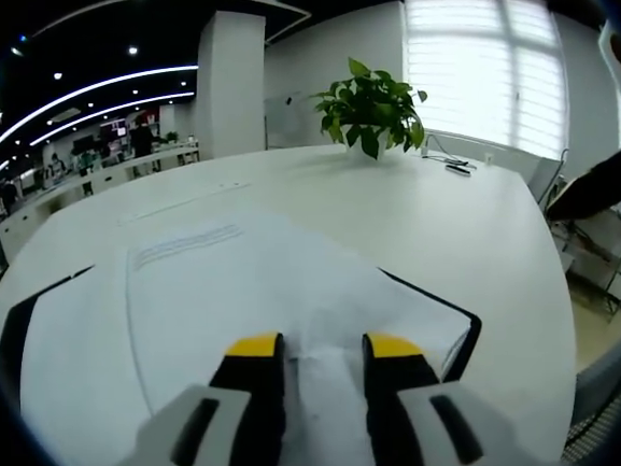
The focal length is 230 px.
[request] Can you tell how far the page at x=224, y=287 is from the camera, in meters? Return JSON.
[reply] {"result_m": 0.159}
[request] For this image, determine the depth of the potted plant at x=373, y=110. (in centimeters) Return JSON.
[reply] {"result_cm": 53.5}
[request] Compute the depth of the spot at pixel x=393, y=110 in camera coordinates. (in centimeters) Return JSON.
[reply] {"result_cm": 54.2}
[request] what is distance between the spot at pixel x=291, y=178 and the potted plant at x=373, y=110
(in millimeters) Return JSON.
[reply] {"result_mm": 300}
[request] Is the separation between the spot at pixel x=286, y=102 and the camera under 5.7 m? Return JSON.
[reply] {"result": true}
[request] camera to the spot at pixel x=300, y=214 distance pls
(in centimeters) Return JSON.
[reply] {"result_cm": 31.0}
